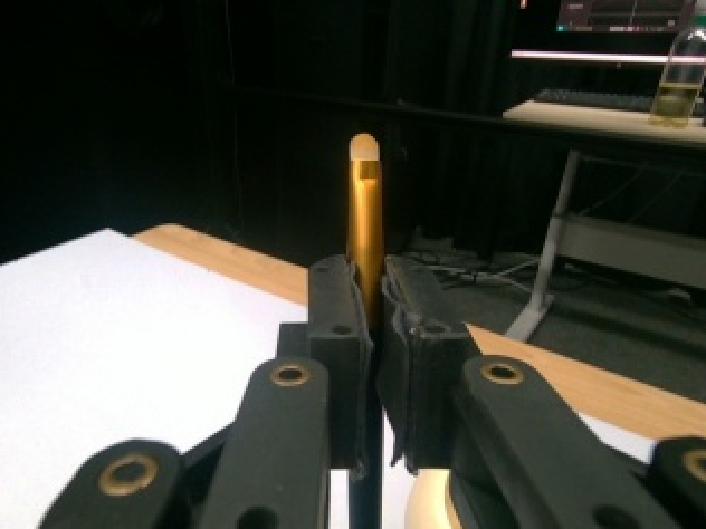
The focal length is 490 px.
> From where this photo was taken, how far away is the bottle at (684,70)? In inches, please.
About 41.1 inches.
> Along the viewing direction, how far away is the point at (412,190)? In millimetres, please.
About 1956 millimetres.
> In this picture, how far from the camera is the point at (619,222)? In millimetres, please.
About 1569 millimetres.
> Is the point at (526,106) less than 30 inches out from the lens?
Nope.
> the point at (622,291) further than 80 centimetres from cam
Yep.
